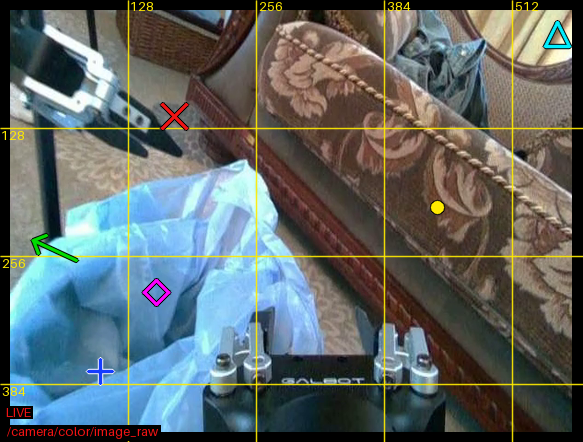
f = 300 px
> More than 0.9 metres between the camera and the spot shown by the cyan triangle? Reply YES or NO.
YES.
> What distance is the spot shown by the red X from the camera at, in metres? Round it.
About 1.14 metres.
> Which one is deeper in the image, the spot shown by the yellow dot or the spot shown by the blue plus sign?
The spot shown by the yellow dot.
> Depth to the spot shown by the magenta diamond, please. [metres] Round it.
About 0.27 metres.
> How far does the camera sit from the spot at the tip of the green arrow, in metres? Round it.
About 0.55 metres.
